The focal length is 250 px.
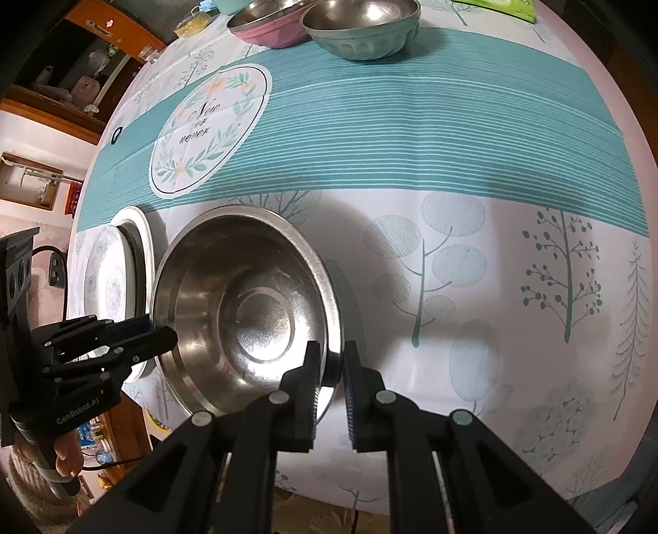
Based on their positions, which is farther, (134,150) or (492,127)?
(134,150)

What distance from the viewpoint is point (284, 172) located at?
0.182m

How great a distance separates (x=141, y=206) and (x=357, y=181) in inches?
10.98

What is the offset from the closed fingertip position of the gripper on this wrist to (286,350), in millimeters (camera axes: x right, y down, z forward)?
(-32, 10, 38)

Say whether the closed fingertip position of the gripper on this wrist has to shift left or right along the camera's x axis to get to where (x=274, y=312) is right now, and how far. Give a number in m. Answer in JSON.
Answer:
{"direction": "left", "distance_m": 0.040}

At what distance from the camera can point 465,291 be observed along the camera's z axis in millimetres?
138

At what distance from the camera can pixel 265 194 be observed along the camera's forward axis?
0.186 meters

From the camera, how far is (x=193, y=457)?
0.048m

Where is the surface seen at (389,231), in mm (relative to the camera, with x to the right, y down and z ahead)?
(38, -33, 155)

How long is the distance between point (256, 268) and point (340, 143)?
112 millimetres

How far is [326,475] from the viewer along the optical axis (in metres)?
0.155

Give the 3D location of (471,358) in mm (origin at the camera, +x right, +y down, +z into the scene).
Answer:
(88, 47, 134)

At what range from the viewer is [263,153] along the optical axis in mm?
191

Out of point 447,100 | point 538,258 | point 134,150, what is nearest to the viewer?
point 538,258

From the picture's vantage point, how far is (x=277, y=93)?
194 mm

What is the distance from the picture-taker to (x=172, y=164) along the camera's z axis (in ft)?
0.764

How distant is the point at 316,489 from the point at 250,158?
0.952 ft

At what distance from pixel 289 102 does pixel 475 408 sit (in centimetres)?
28.9

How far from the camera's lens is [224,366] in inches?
6.87

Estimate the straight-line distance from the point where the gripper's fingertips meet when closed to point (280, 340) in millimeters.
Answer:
53

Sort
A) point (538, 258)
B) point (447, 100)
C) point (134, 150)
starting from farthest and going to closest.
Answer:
point (134, 150) > point (447, 100) > point (538, 258)

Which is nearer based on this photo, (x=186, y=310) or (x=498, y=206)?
(x=498, y=206)

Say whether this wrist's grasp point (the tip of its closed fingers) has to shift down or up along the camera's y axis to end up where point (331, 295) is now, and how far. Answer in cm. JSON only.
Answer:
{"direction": "up", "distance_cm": 3.1}

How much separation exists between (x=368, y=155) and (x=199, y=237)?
13.1 centimetres

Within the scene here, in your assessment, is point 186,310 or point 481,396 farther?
point 186,310

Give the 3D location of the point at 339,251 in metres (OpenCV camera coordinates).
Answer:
(0.006, -0.021, 0.165)

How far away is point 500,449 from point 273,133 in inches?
9.82
